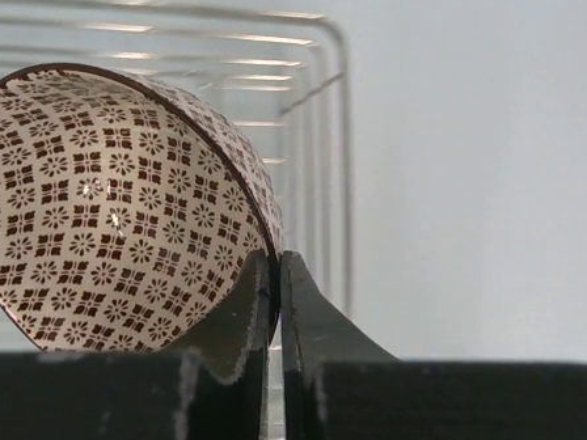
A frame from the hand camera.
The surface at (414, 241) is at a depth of 0.46m.
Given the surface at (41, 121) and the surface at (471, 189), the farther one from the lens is the surface at (471, 189).
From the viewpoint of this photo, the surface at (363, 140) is 0.45m away.
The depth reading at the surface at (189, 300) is 0.19m.
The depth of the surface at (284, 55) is 0.44m.
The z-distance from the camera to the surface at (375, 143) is 0.46m.
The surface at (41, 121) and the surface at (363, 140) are 0.32m apart.
